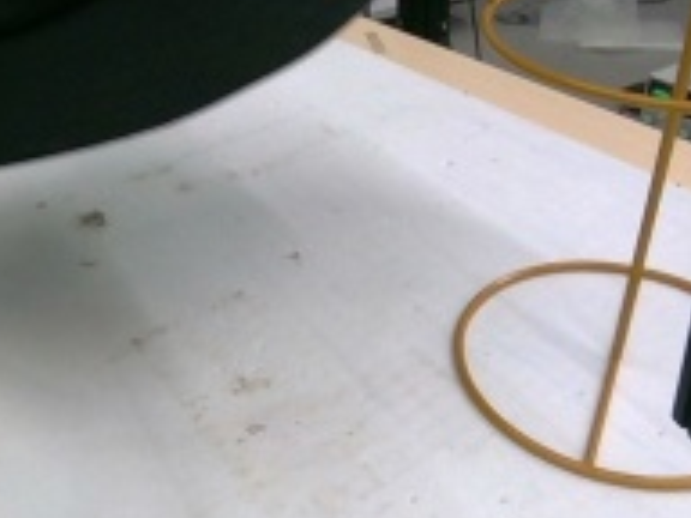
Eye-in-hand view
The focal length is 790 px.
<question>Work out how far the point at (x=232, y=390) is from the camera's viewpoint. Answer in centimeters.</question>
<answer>Roughly 40.6 cm</answer>
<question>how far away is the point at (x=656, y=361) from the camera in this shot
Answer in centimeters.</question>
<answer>Roughly 41.8 cm</answer>
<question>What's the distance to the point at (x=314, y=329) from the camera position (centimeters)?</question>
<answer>Roughly 44.4 cm</answer>
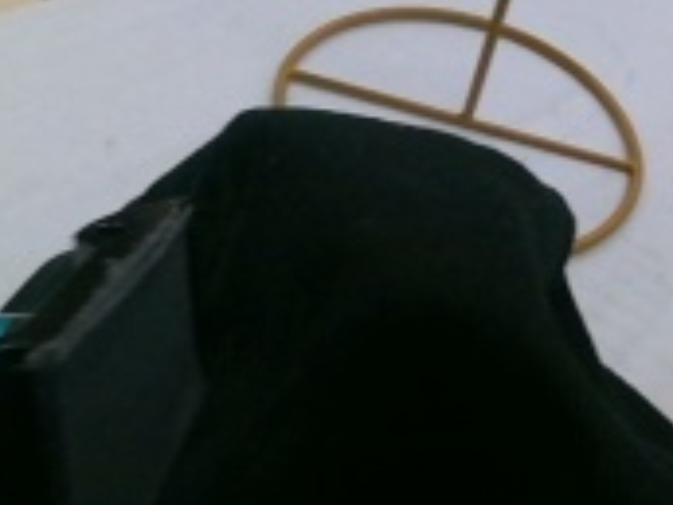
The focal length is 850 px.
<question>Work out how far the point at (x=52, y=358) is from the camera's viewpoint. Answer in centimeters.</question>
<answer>Roughly 7.0 cm</answer>
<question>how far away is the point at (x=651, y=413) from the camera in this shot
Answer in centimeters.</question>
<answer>Roughly 26.8 cm</answer>
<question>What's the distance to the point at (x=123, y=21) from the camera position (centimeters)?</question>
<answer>Roughly 37.6 cm</answer>
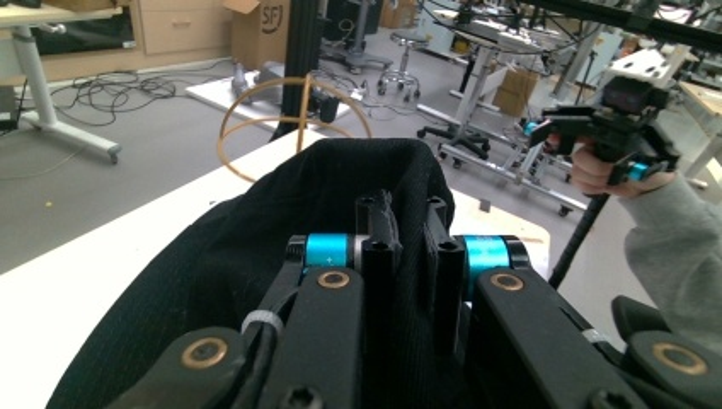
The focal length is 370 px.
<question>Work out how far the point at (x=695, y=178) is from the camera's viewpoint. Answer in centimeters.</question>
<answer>Roughly 291.6 cm</answer>
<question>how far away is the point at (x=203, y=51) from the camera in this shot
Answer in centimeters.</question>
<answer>Roughly 289.6 cm</answer>
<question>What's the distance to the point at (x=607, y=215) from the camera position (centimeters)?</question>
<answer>Roughly 216.2 cm</answer>
